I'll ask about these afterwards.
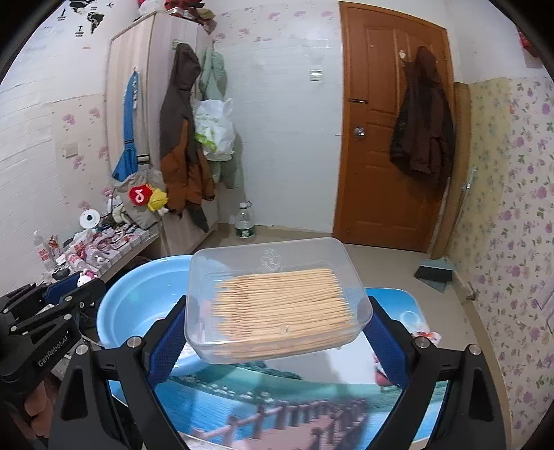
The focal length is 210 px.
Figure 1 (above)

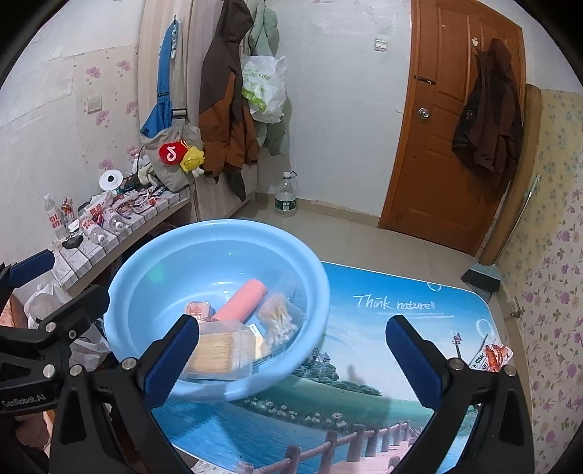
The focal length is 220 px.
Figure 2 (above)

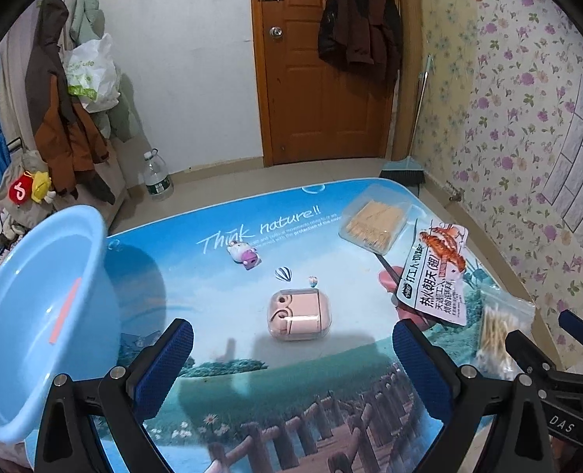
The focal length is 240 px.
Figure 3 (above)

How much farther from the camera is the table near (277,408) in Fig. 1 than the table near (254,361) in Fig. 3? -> 5.7 cm
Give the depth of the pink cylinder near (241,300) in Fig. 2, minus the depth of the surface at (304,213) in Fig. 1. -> -141.0 cm
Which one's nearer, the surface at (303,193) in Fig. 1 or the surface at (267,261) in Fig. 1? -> the surface at (267,261) in Fig. 1
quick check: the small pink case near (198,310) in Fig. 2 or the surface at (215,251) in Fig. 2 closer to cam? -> the small pink case near (198,310) in Fig. 2
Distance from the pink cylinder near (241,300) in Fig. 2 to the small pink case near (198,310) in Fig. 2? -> 6.2 cm
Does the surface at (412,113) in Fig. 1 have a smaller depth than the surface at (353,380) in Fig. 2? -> nope
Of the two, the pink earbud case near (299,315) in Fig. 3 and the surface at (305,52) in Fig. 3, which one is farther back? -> the surface at (305,52) in Fig. 3
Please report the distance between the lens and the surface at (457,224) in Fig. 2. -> 134.4 cm
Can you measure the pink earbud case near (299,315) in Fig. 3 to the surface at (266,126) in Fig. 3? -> 146.2 cm
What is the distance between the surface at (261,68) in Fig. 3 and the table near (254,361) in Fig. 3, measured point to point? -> 146.2 cm
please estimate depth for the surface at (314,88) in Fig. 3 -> 128.6 cm
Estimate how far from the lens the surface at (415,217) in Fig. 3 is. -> 29.5 cm
